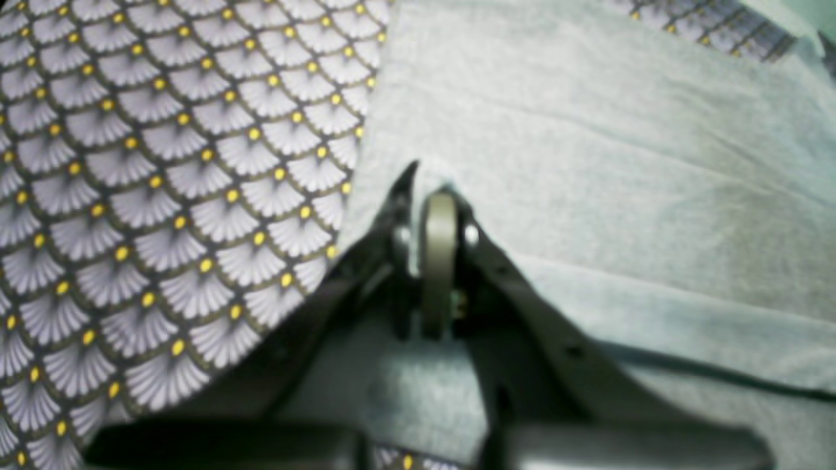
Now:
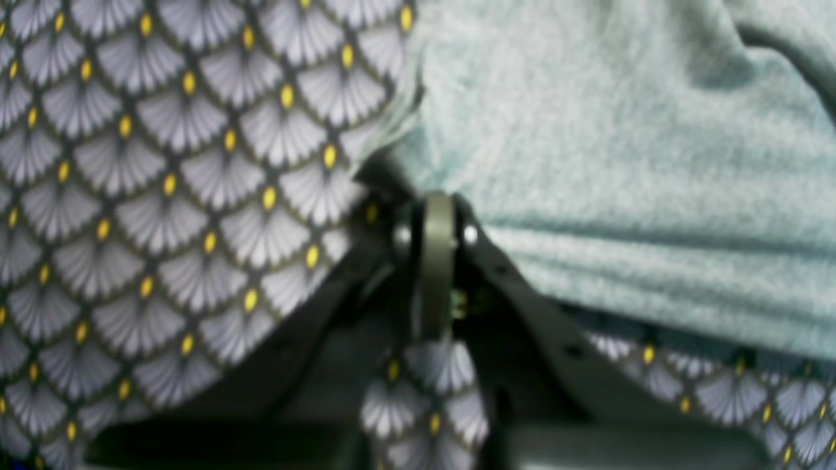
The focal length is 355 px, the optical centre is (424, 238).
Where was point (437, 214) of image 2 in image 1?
moved
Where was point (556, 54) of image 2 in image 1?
out of view
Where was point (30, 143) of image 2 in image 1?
out of view
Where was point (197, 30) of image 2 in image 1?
out of view
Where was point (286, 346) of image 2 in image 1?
on the gripper
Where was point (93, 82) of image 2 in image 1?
out of view
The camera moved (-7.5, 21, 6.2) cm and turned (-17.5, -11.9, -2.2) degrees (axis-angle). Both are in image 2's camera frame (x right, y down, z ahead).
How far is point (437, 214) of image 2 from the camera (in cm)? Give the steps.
Match in image 1: it moved, so can't triangulate
Depth by eye ≈ 9.8 cm
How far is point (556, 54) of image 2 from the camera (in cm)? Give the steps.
Match in image 1: out of view, so can't triangulate
Depth by eye ≈ 15.4 cm
